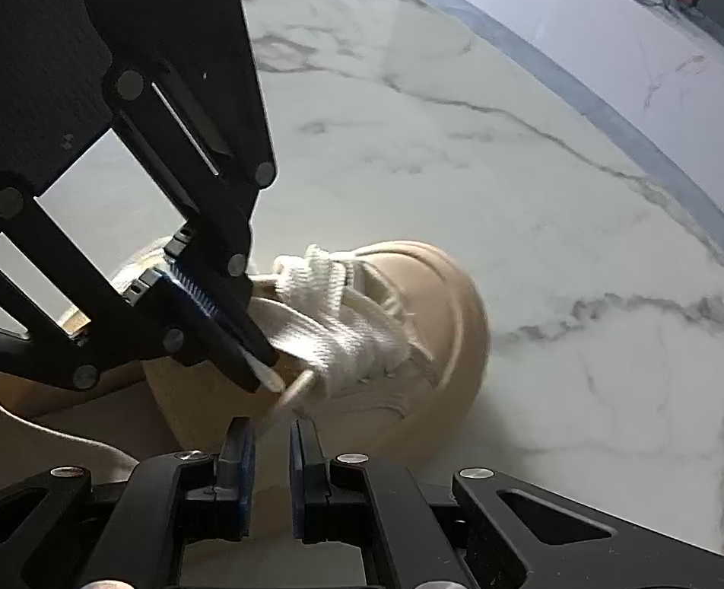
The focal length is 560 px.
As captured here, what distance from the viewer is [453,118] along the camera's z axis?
0.45 metres

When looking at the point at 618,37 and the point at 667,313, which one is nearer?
the point at 667,313

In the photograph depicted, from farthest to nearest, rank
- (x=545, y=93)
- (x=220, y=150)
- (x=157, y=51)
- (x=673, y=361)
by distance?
(x=545, y=93) → (x=673, y=361) → (x=220, y=150) → (x=157, y=51)

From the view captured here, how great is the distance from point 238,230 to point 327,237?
0.638 feet

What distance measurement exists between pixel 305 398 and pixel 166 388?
55mm

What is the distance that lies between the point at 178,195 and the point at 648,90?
148.8 centimetres

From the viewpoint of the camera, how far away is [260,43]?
0.46m

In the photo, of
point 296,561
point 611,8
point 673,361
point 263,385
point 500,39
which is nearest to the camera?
point 263,385

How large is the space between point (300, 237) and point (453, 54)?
30.6cm

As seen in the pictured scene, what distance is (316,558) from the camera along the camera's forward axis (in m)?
0.23

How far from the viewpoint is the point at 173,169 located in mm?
128

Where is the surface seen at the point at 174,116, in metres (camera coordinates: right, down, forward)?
(-0.044, -0.043, 0.125)

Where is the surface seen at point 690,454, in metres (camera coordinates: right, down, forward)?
(0.213, 0.099, 0.310)

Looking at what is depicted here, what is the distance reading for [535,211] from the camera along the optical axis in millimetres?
404

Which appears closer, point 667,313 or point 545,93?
point 667,313

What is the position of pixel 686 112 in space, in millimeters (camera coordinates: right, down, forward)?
(839, -450, 1224)

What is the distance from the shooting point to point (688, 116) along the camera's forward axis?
1.22 meters

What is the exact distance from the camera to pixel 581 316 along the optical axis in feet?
1.16

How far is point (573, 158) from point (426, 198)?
0.554 feet

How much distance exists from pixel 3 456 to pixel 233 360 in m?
0.08

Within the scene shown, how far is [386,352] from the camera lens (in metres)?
0.21

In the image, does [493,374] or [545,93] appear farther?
[545,93]

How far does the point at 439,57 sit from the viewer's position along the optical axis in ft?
1.68
